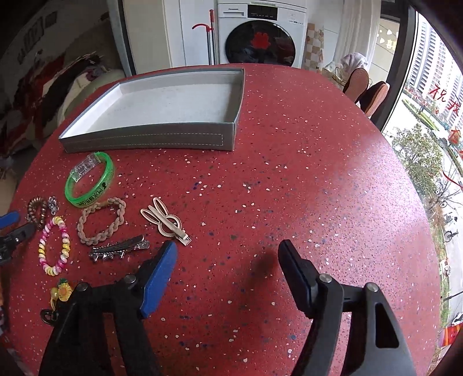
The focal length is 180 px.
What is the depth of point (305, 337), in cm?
8.7
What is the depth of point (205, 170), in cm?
17.1
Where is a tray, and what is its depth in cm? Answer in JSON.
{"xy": [150, 139], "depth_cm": 17.8}
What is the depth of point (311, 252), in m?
0.124
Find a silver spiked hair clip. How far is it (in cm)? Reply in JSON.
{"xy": [119, 249], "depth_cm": 11.9}
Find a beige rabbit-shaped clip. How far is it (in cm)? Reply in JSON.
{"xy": [165, 221], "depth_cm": 13.8}
